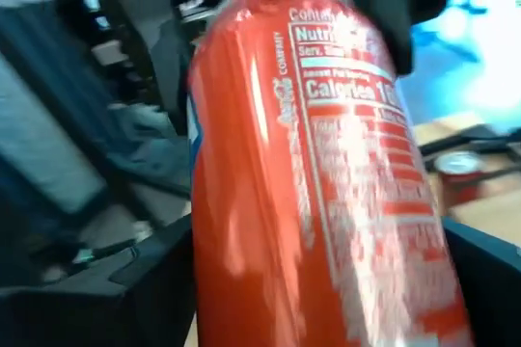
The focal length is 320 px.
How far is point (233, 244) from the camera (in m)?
0.068
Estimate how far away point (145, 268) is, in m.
0.065
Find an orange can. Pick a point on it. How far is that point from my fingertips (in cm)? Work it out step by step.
Where the fingertips would meet: pixel (320, 225), depth ≈ 10.9 cm
Orange can: pixel (324, 270), depth ≈ 6.2 cm
Forward = object depth − fingertip depth = 6.2 − 10.9 = -4.7 cm
Right of the fingertips ≈ -0.4 cm
Down from the fingertips ≈ 0.1 cm
Straight-line distance = √(forward² + right² + down²) = √((-4.7)² + (-0.4)² + 0.1²) = 4.7 cm
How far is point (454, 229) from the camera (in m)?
0.087
